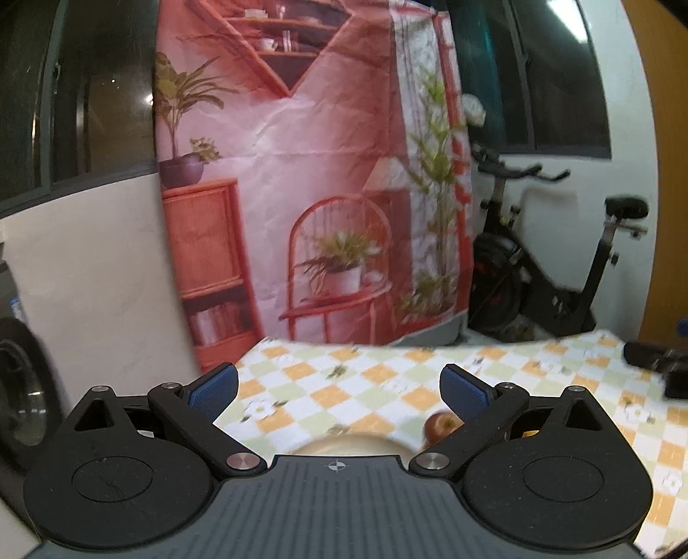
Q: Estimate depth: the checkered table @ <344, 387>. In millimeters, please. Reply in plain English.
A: From the viewpoint of this photo, the checkered table @ <344, 387> is 563 millimeters away.
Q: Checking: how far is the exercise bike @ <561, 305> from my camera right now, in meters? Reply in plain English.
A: From the viewpoint of this photo, the exercise bike @ <561, 305> is 1.102 meters away.
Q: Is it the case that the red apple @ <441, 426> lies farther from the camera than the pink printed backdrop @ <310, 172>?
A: No
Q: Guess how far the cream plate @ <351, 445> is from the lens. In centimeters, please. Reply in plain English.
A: In this image, the depth of the cream plate @ <351, 445> is roughly 40.2 centimeters.
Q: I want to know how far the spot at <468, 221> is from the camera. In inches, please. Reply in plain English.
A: The z-distance from the camera to the spot at <468, 221> is 54.1 inches.
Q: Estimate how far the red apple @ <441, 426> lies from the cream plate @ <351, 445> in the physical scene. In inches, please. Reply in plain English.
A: In the real scene, the cream plate @ <351, 445> and the red apple @ <441, 426> are separated by 4.9 inches, point to point.
